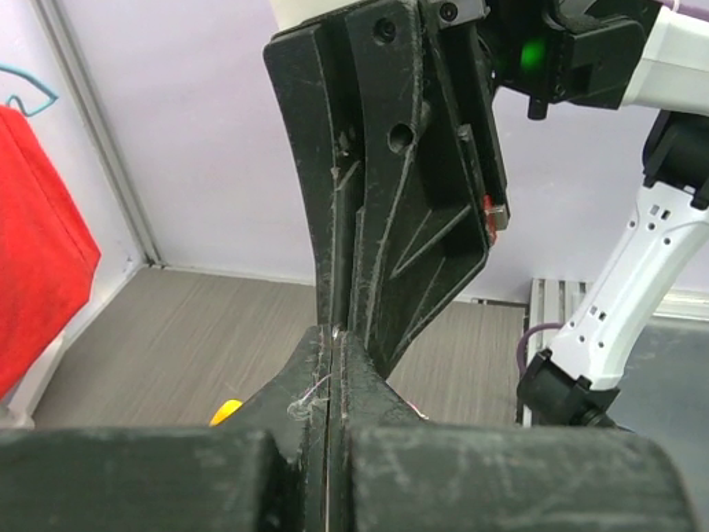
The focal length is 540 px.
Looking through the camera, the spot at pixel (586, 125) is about 28 in away.
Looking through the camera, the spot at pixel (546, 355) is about 21 in away.
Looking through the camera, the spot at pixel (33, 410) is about 30 in away.
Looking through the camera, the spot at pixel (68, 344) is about 34 in away.
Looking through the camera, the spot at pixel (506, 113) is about 28 in away.
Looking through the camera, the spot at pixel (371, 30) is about 6 in away.
